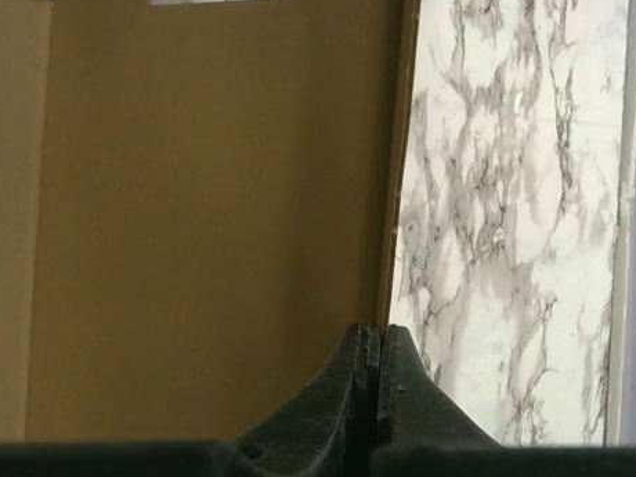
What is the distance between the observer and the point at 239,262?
194 millimetres

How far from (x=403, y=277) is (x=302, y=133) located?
0.169 metres

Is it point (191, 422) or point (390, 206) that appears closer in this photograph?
point (390, 206)

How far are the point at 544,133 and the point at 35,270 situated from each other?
316mm

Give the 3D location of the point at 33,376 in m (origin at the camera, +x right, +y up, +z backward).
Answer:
(-0.099, -0.049, -0.226)

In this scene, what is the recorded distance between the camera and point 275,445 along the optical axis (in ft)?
0.249

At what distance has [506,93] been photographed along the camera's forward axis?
1.217 ft

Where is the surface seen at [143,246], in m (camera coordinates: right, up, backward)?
(-0.057, -0.003, -0.210)

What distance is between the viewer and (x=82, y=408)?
217 millimetres

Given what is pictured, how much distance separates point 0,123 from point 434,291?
0.232 meters

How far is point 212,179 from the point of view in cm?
20.0

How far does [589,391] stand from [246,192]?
38.4cm

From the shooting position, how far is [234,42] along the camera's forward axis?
20.1 cm

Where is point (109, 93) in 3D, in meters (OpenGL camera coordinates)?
(-0.069, 0.049, -0.217)

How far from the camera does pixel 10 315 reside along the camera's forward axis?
0.226 metres

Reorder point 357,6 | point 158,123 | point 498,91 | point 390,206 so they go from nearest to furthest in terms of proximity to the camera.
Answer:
point 390,206
point 357,6
point 158,123
point 498,91

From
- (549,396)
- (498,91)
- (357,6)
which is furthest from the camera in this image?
(549,396)

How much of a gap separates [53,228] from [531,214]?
294 millimetres

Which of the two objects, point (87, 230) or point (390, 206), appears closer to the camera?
point (390, 206)

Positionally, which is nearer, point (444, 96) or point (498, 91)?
point (444, 96)

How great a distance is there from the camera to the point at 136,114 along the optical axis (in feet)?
0.697

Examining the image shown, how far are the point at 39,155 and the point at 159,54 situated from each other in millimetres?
58

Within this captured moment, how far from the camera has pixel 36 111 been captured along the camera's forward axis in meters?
0.225
